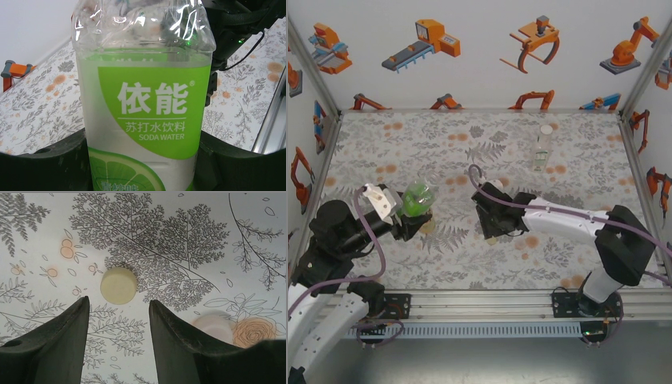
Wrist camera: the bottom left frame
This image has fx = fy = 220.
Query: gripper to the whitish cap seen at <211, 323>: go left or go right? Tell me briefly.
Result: Right, that's it.
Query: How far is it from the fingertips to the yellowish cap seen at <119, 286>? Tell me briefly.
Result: The fingertips are 3.1 cm from the yellowish cap seen at <119, 286>.
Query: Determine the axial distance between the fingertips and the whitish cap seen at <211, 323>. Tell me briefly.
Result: Approximately 1.3 cm.
